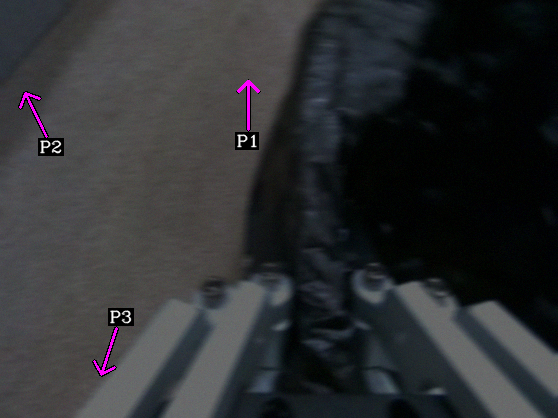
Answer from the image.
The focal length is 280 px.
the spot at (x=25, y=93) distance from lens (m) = 0.338
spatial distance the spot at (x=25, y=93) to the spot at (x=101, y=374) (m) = 0.270
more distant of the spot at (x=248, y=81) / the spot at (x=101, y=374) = spot at (x=248, y=81)
